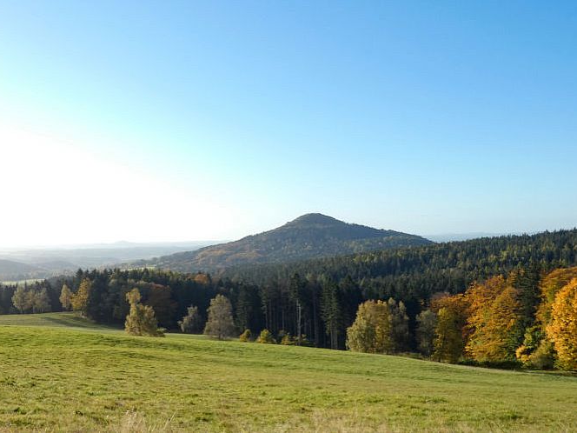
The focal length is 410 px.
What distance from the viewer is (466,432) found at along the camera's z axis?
45.3ft

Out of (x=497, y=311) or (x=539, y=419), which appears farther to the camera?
(x=497, y=311)

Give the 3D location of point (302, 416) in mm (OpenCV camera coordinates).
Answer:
(596, 8130, 16738)

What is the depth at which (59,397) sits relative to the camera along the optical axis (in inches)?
676

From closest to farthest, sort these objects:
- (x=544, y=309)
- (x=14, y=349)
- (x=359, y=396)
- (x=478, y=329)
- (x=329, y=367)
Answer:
(x=359, y=396)
(x=14, y=349)
(x=329, y=367)
(x=544, y=309)
(x=478, y=329)

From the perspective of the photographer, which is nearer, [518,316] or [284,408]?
[284,408]

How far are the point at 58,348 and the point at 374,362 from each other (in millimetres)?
30920

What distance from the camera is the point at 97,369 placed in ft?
83.7

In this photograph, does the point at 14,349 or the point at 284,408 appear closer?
the point at 284,408

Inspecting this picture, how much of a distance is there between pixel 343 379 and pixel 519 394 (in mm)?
12184

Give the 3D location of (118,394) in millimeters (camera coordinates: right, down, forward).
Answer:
(-7640, 8015, 18823)

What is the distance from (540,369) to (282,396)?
54910 millimetres

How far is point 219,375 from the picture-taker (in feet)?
91.1

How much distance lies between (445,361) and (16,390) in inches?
2981

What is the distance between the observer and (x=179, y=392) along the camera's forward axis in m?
20.4

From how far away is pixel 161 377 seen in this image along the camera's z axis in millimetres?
24840

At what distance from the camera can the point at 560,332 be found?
55.7 meters

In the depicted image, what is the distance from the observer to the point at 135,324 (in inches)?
2840

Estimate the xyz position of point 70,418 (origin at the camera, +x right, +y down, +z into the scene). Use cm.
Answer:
(-727, 677, 1404)

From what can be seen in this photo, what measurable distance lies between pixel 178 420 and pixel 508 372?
4654cm

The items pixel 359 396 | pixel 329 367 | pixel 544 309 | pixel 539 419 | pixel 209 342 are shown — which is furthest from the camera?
pixel 544 309

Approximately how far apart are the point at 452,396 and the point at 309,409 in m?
10.2

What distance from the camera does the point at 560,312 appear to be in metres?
56.7
